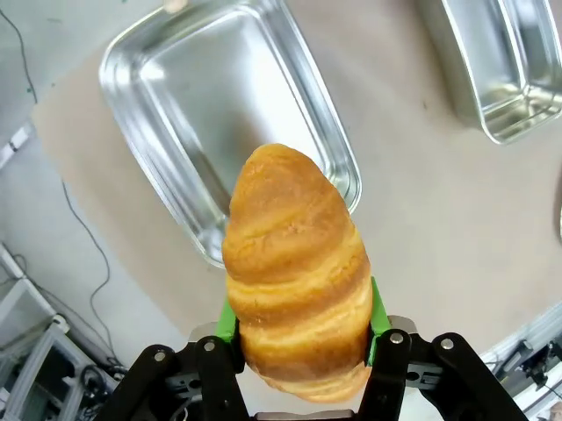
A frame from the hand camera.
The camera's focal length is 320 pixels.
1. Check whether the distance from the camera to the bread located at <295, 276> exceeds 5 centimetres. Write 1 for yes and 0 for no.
1
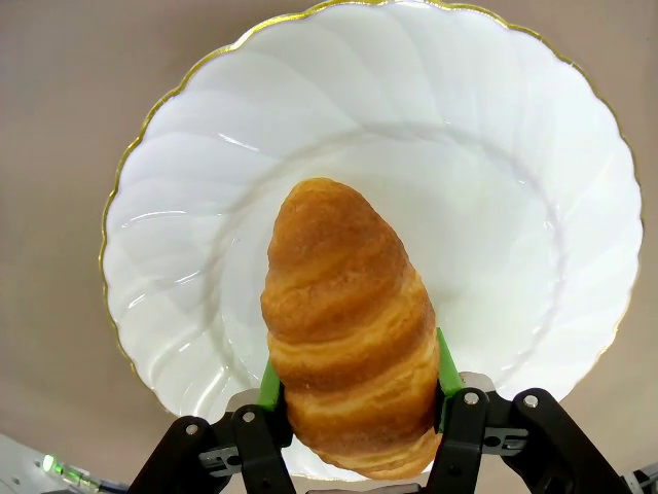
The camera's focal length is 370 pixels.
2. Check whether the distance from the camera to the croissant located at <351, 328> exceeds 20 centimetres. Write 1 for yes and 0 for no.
0
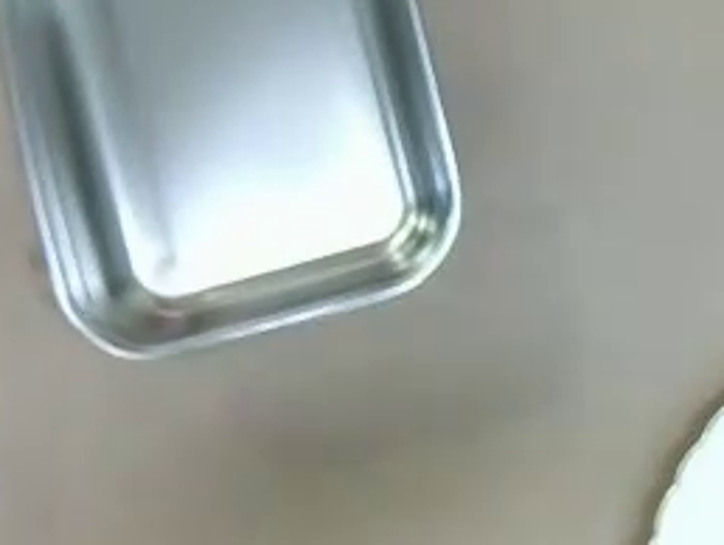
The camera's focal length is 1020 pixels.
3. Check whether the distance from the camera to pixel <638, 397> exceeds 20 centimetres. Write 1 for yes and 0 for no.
1
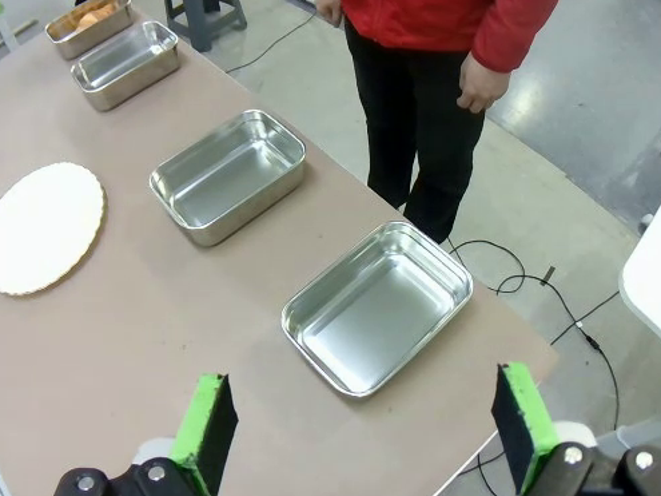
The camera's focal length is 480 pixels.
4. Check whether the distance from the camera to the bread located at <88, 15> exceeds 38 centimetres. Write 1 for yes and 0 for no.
1
